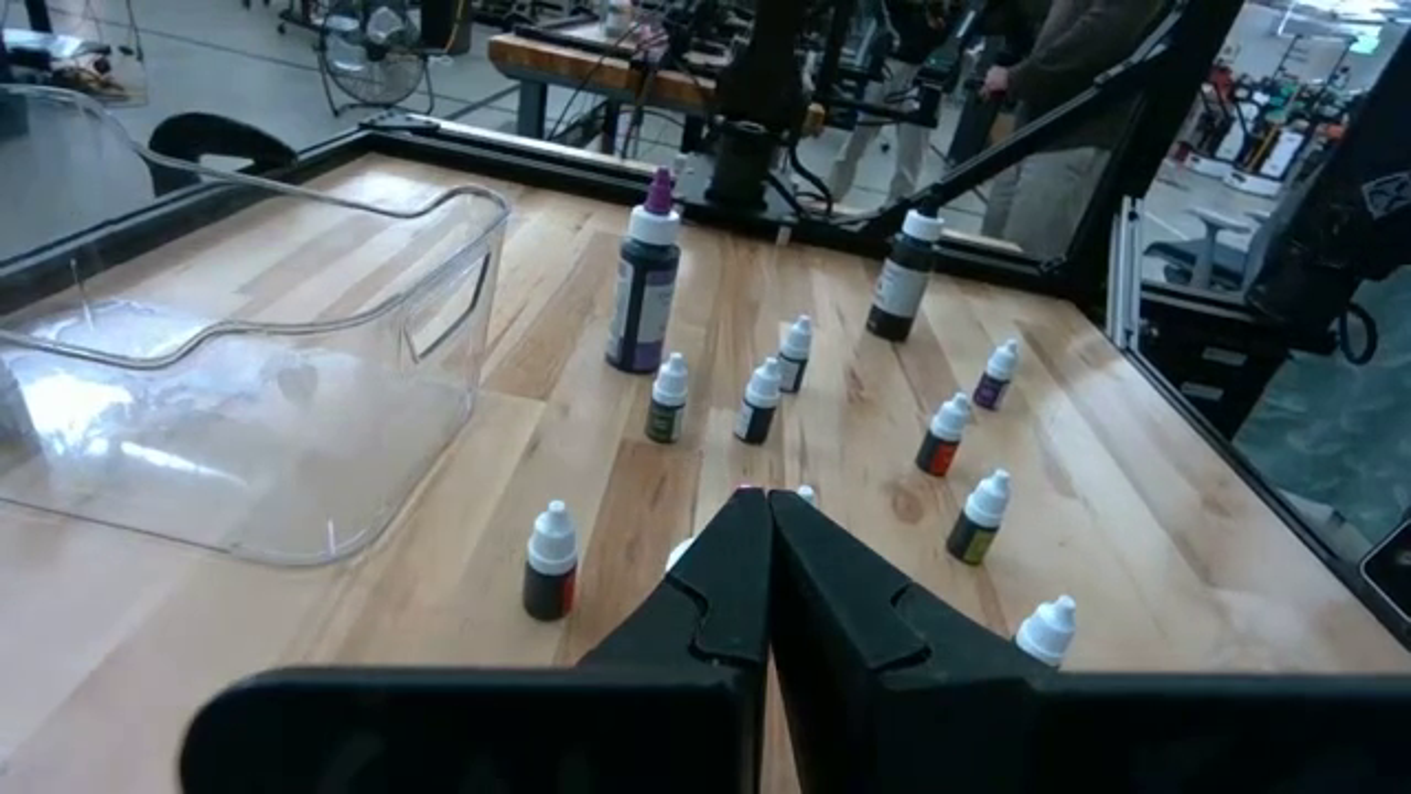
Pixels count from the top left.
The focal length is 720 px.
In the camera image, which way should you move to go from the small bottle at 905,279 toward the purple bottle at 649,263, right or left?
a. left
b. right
a
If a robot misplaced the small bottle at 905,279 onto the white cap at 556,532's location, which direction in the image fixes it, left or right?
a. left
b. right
b
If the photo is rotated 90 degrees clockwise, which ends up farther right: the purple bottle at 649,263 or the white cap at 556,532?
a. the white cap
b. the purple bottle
b
